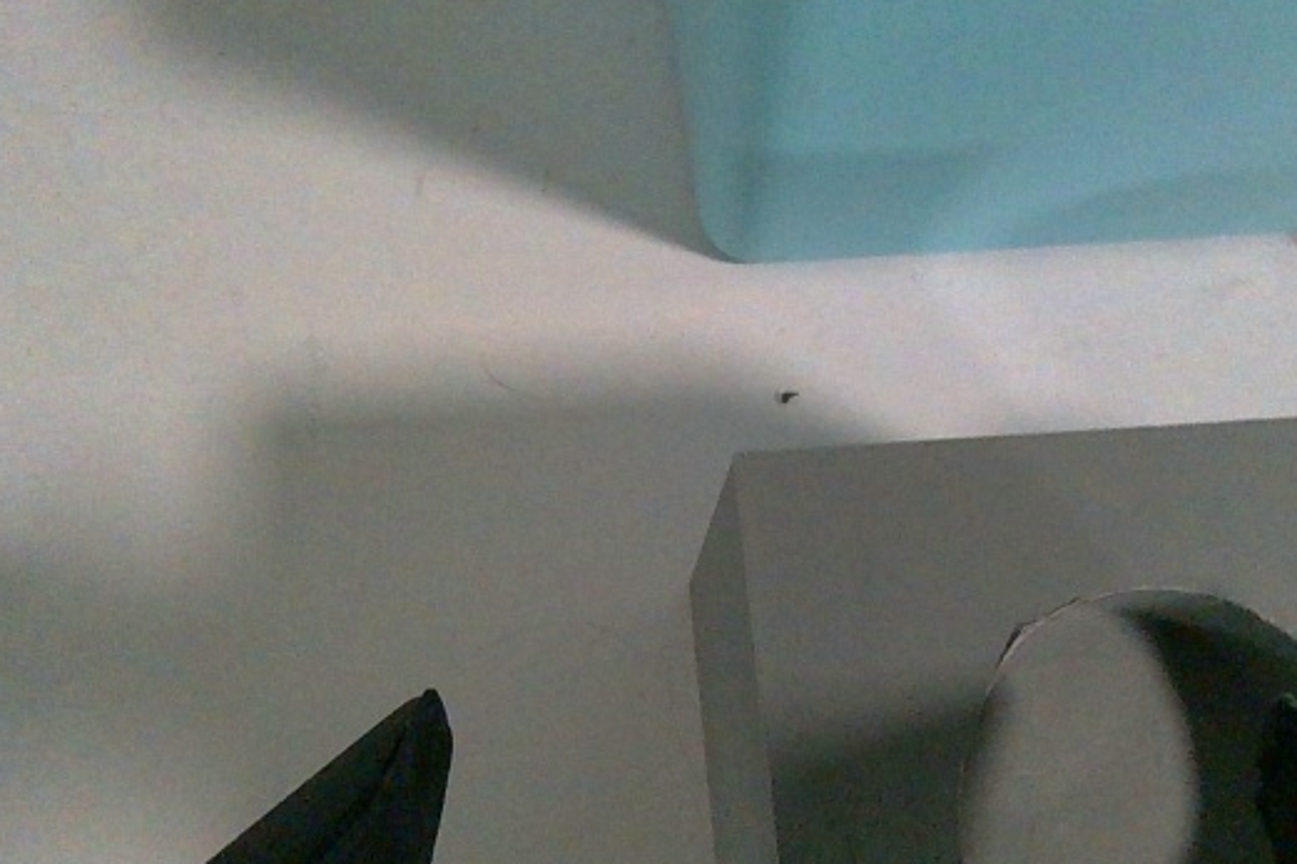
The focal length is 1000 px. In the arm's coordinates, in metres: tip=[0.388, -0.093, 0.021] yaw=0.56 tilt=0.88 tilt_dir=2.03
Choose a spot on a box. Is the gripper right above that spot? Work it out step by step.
Box: pixel (924, 65)
Going straight down, the gripper lands at: (828, 708)
Error right in the picture ≈ 0.017 m
Error up in the picture ≈ 0.091 m
Picture right, in the arm's axes = (cos(yaw), sin(yaw)) = (cos(0.56), sin(0.56)) = (0.847, 0.531)
Picture up, in the arm's axes = (-sin(yaw), cos(yaw)) = (-0.531, 0.847)
Move = error right × picture right + error up × picture up = 0.017 × (0.847, 0.531) + 0.091 × (-0.531, 0.847) = (-0.034, 0.086) m
New position = tip + move = (0.388, -0.093) + (-0.034, 0.086) = (0.354, -0.007) m
Length of the move = √((-0.034)² + 0.086²) = 0.092 m
Lined up (within 0.02 m)? 0.092 ≥ 0.02, so no
